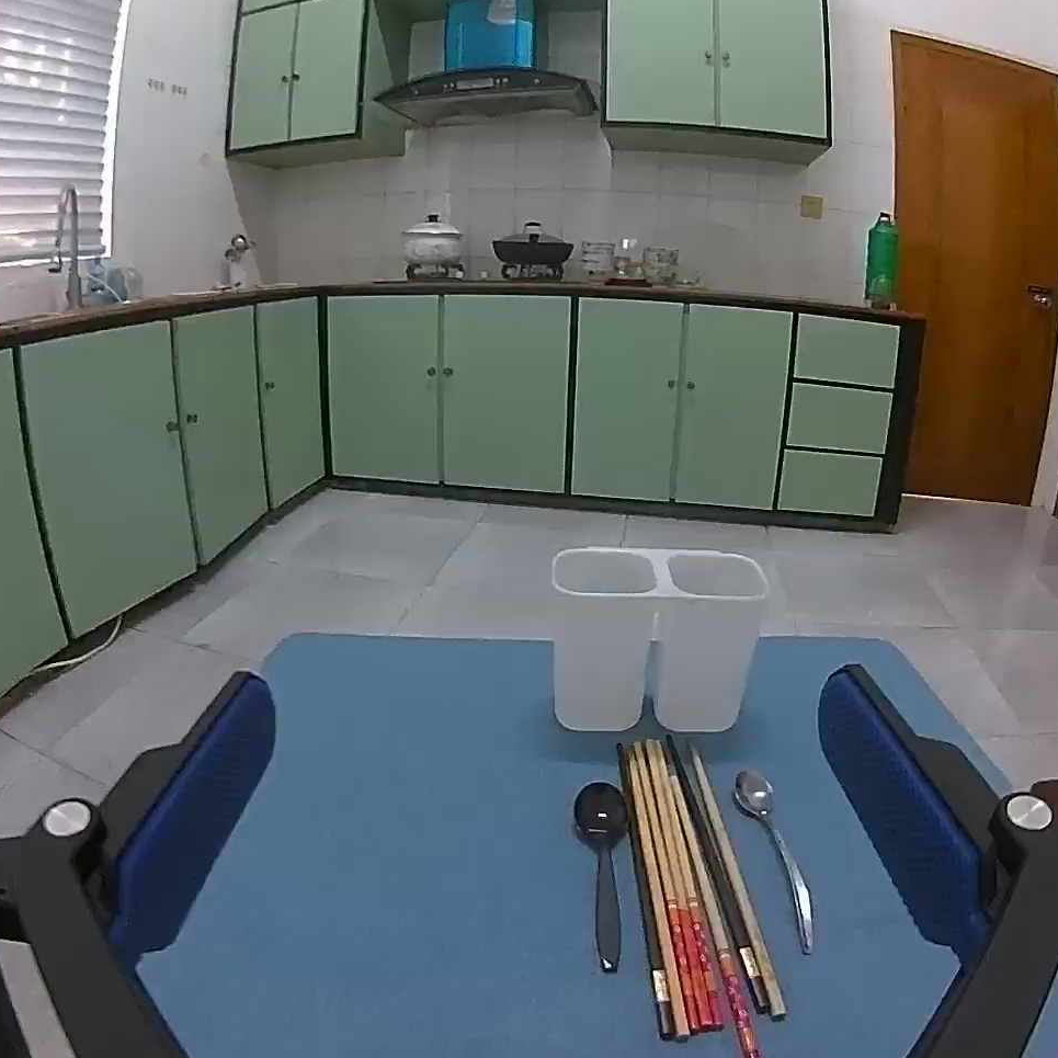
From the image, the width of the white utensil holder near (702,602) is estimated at 5.5 in.
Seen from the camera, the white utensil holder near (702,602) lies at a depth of 16.9 in.
